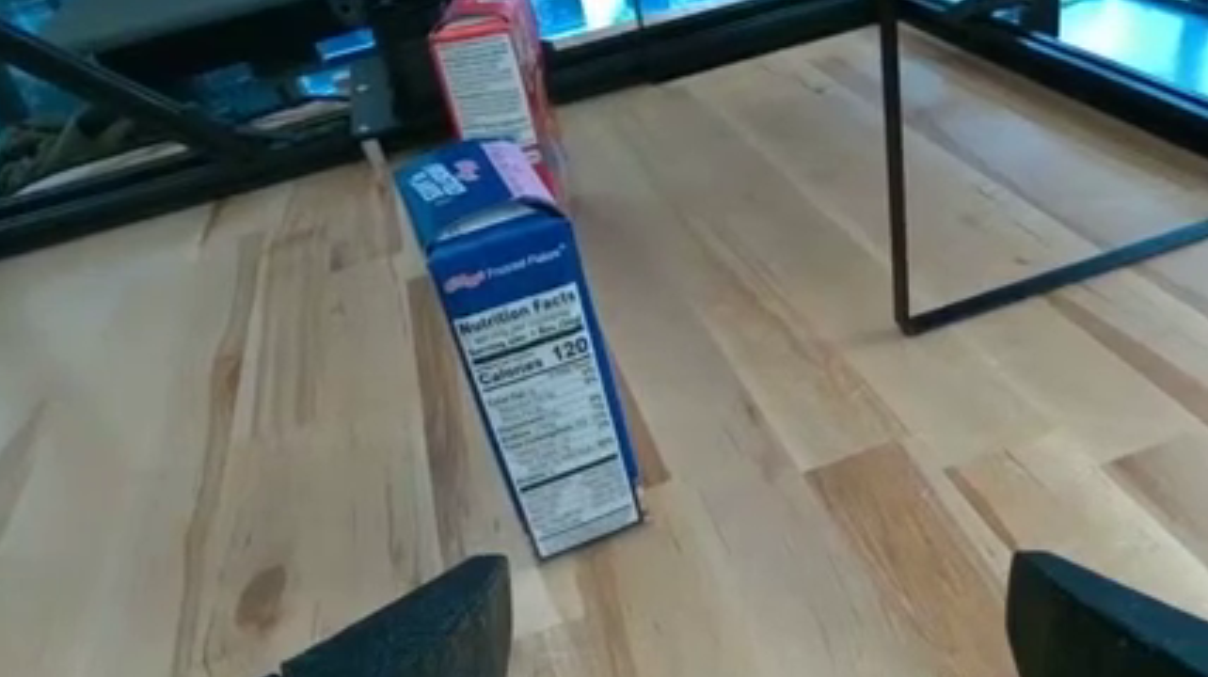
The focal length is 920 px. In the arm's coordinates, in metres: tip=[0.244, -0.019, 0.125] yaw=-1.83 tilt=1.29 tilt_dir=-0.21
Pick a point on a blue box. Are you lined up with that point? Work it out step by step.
Blue box: pixel (492, 229)
Spot straight below the gripper: below the picture
Gap right in the picture ~ -0.067 m
Gap up in the picture ~ 0.154 m
Picture right, in the arm's axes = (cos(yaw), sin(yaw)) = (cos(-1.83), sin(-1.83)) = (-0.256, -0.967)
Picture up, in the arm's axes = (-sin(yaw), cos(yaw)) = (0.967, -0.256)
Move = gap right * picture right + gap up * picture up = -0.067 * (-0.256, -0.967) + 0.154 * (0.967, -0.256) = (0.166, 0.025) m
Target = tip + move = (0.244, -0.019) + (0.166, 0.025) = (0.410, 0.006) m
Distance to move = sqrt(0.166**2 + 0.025**2) = 0.168 m
Lined up (within 0.02 m)? 0.168 >= 0.02, so no
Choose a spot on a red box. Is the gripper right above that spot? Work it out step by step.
Red box: pixel (486, 35)
Spot straight below the gripper: below the picture
Gap right in the picture ~ -0.109 m
Gap up in the picture ~ 0.383 m
Picture right, in the arm's axes = (cos(yaw), sin(yaw)) = (cos(-1.83), sin(-1.83)) = (-0.256, -0.967)
Picture up, in the arm's axes = (-sin(yaw), cos(yaw)) = (0.967, -0.256)
Move = gap right * picture right + gap up * picture up = -0.109 * (-0.256, -0.967) + 0.383 * (0.967, -0.256) = (0.398, 0.007) m
Target = tip + move = (0.244, -0.019) + (0.398, 0.007) = (0.642, -0.012) m
Distance to move = sqrt(0.398**2 + 0.007**2) = 0.398 m
Lined up (within 0.02 m)? 0.398 >= 0.02, so no
